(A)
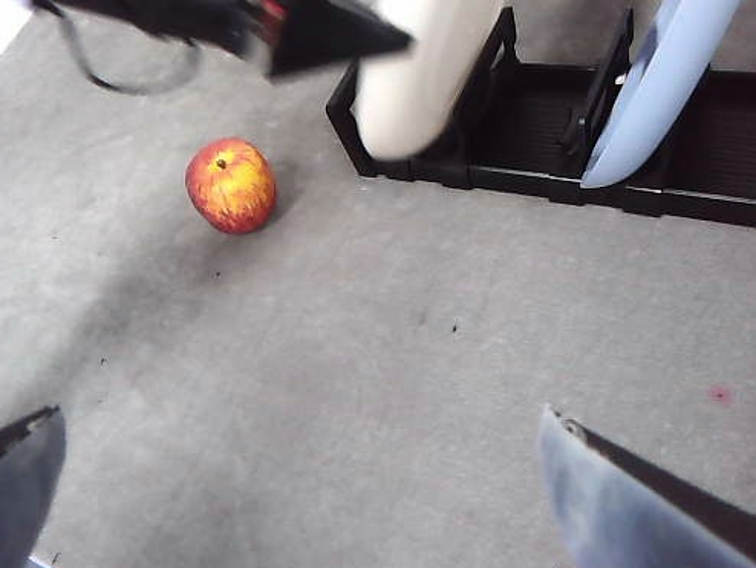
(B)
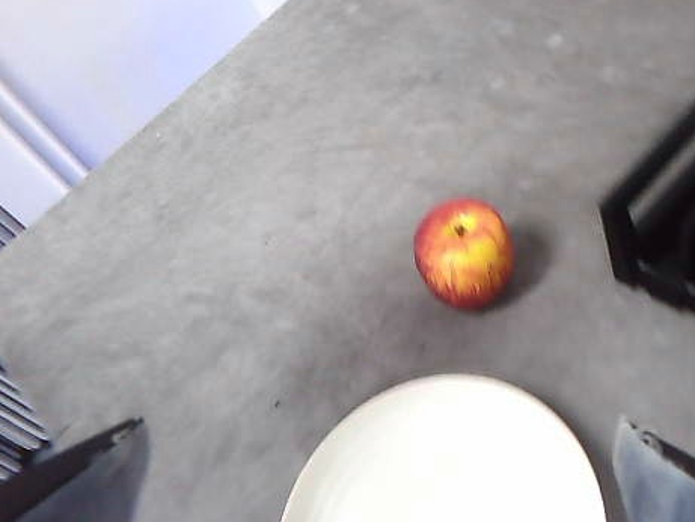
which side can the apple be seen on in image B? right
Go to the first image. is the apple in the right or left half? left
